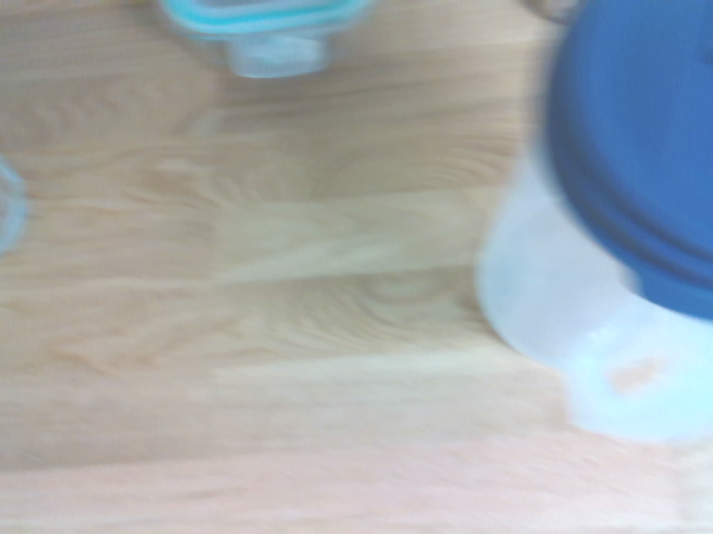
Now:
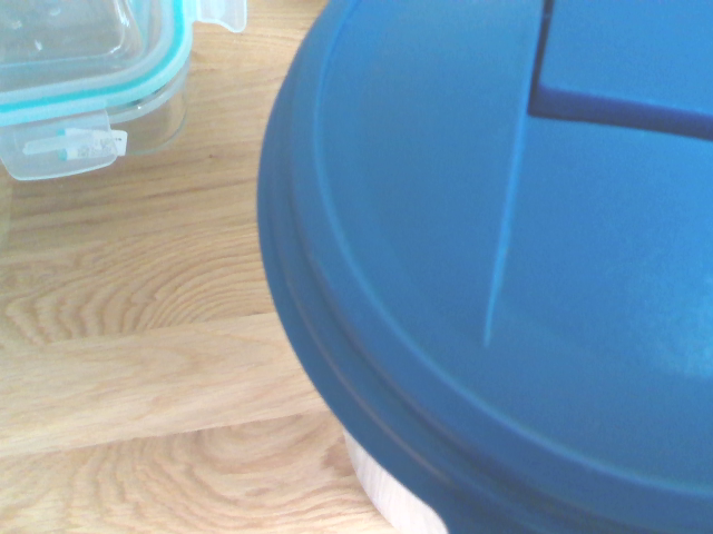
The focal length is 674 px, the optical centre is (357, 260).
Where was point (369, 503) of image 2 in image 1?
[488, 333]
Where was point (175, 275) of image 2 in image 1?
[345, 158]
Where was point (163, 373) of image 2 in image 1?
[337, 231]
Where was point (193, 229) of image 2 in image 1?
[358, 123]
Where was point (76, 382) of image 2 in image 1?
[275, 232]
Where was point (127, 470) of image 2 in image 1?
[314, 296]
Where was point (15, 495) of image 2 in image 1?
[236, 307]
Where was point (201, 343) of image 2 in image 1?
[365, 211]
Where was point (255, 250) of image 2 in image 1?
[406, 142]
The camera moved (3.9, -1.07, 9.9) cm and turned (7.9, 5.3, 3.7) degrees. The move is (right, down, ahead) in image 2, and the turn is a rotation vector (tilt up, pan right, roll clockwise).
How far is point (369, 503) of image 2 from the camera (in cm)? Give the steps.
In image 1: (488, 333)
Lens distortion: small
With the camera's turn undone = (488, 333) rotated by (-7.9, -5.3, -3.7) degrees = (434, 421)
Parallax in y = 421 - 503 = -82 px
Pixels from centre = 421 - 260 = 161 px
Depth = (focal length * move down - pixels from centre * move ahead) / parallax = (674 * (-1.07) - 161 * 9.9) / (-82) = (-721.18 - 1593.9) / (-82) = -2315.08 / (-82) = 28.2 cm
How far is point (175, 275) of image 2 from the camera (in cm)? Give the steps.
In image 1: (345, 158)
Lens distortion: small
With the camera's turn undone = (345, 158) rotated by (-7.9, -5.3, -3.7) degrees = (279, 254)
Parallax in x = 279 - 175 = 104 px
Pixels from centre = 279 - 357 = -78 px
Depth = (focal length * move right - pixels from centre * move ahead) / parallax = (674 * 3.9 - (-78) * 9.9) / 104 = (2628.6 - (-772.2)) / 104 = 3400.8 / 104 = 32.7 cm
